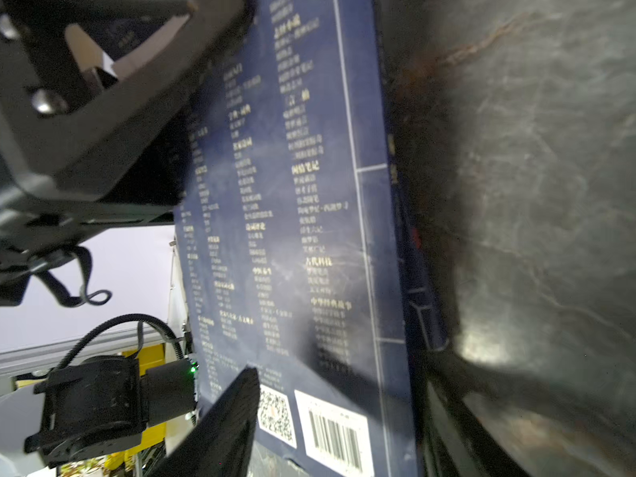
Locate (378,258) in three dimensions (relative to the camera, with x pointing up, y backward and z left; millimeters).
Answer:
(-5, -76, -17)

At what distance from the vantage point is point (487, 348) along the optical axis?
0.257ft

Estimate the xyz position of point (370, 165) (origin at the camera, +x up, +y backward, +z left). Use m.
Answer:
(0.018, -0.070, -0.014)

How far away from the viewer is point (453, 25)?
3.28 inches

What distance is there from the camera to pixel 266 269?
10.6 cm

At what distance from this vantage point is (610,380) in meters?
0.06

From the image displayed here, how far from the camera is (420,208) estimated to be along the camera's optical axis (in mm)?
96

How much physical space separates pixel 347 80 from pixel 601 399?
94 mm

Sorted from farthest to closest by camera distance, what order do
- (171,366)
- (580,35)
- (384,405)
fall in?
(171,366) > (384,405) > (580,35)

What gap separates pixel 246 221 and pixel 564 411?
0.11 metres

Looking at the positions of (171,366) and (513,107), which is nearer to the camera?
(513,107)

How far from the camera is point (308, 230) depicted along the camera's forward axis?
0.09m

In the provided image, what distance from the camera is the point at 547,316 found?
2.60 inches

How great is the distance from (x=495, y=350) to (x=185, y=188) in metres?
0.14

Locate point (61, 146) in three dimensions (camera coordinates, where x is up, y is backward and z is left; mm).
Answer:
(23, -75, 68)

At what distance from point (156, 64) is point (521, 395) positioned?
135mm

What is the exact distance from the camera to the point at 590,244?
59mm

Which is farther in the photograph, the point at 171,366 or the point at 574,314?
the point at 171,366

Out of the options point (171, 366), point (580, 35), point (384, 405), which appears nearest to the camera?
point (580, 35)

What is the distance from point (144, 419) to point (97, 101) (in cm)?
35.3

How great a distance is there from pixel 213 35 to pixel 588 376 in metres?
0.13

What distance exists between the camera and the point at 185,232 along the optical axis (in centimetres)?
14.2
